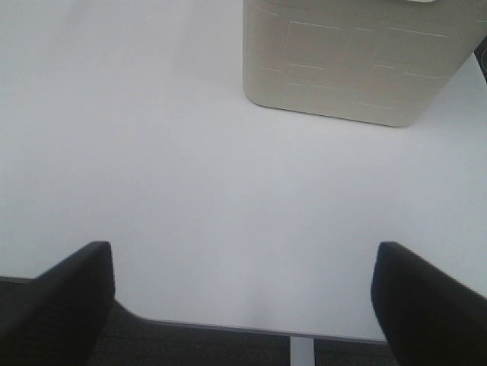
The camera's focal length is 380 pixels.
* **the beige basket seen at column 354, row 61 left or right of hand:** right
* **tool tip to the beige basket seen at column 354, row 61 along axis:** 27cm
